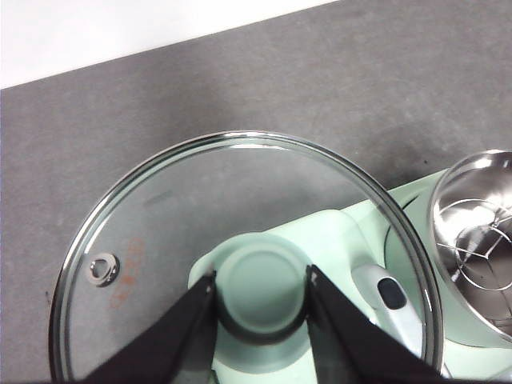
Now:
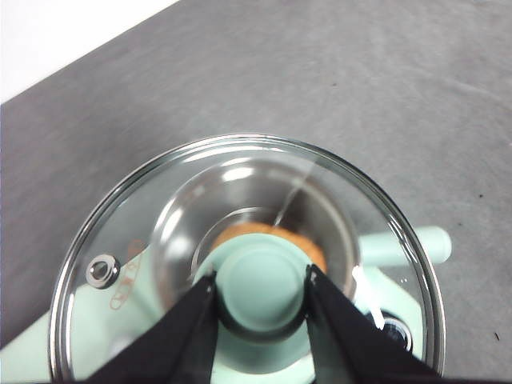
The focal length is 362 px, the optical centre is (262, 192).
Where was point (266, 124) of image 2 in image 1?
[480, 125]
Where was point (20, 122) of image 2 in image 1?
[259, 47]
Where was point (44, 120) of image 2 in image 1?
[279, 53]
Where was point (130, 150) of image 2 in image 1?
[348, 105]
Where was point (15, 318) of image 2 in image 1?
[227, 213]
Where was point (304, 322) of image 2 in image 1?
moved
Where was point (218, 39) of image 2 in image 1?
[452, 28]
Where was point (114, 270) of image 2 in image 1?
moved
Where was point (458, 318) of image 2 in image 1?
out of view
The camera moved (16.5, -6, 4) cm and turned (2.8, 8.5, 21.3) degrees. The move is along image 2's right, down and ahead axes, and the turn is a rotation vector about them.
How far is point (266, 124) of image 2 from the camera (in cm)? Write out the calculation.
Match in image 1: (480, 125)
Lens distortion: small
Without the rotation = (480, 125) rotated by (-2.8, -8.5, -21.3) degrees = (379, 87)
Shift in x = 379 - 266 = 113 px
Pixels from centre = 379 - 262 = 117 px
Depth = (focal length * move right - pixels from centre * move ahead) / shift = (362 * 16.5 - 117 * 4) / 113 = (5973 - 468) / 113 = 5505 / 113 = 48.7 cm
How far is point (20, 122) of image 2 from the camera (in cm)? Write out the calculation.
Match in image 1: (259, 47)
Lens distortion: small
Without the rotation = (259, 47) rotated by (-2.8, -8.5, -21.3) degrees = (157, 85)
Shift in x = 157 - 20 = 137 px
Pixels from centre = 157 - 262 = -105 px
Depth = (focal length * move right - pixels from centre * move ahead) / shift = (362 * 16.5 - (-105) * 4) / 137 = (5973 - (-420)) / 137 = 6393 / 137 = 46.7 cm
